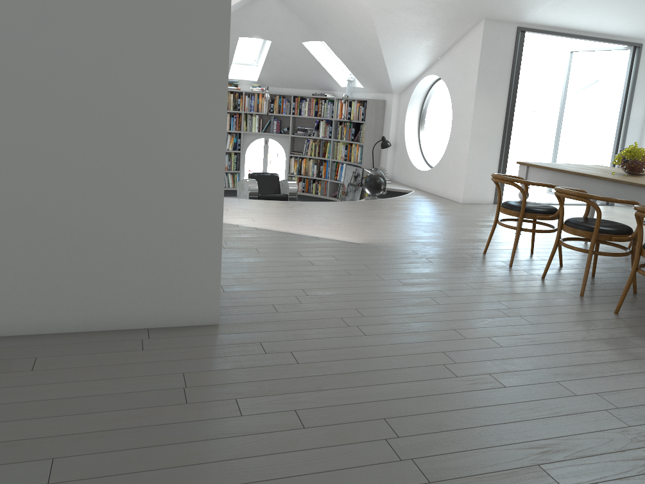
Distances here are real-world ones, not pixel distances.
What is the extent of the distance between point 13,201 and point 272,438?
5.28 ft

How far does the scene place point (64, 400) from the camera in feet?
7.27

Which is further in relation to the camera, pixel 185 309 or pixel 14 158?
pixel 185 309

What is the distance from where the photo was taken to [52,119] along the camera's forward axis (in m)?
2.57

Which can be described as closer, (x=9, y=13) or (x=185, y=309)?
(x=9, y=13)

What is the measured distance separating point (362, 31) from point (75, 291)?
20.3 feet

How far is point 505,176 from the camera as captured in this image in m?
4.99

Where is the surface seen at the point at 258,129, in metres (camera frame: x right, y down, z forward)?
(-1.26, -2.20, 11.06)

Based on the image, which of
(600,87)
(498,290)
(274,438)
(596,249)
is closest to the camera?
(274,438)

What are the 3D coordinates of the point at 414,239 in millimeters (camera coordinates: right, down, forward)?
(879, -29, 5452)

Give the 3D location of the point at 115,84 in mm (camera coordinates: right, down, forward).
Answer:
(-957, -730, 2613)

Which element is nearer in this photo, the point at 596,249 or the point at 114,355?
the point at 114,355

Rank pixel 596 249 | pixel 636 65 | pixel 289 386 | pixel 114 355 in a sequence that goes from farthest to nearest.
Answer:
1. pixel 636 65
2. pixel 596 249
3. pixel 114 355
4. pixel 289 386

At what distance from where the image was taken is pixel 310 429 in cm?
215

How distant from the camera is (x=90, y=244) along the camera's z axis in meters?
2.75

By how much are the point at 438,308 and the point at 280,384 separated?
1.44 m

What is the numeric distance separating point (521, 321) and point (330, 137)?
777cm

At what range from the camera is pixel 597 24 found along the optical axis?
25.1 ft

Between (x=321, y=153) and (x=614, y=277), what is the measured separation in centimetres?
702

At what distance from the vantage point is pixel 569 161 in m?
27.5

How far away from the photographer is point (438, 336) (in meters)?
3.12

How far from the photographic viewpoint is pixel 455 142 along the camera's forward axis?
8.01 m

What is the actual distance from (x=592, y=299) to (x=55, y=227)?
11.3 ft
